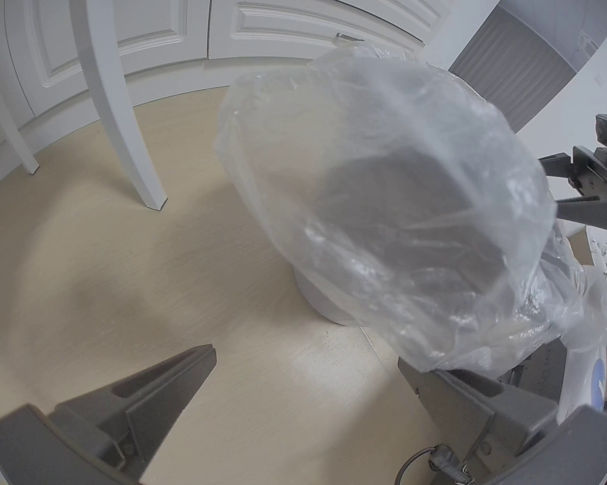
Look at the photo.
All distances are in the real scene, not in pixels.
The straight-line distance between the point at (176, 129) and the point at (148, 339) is 374 millimetres.
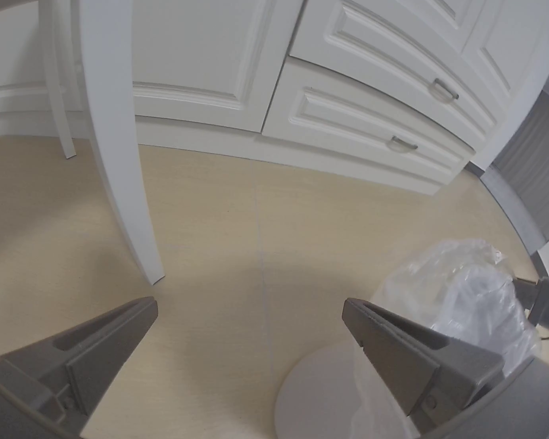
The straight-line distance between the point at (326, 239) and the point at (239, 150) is 291 millimetres.
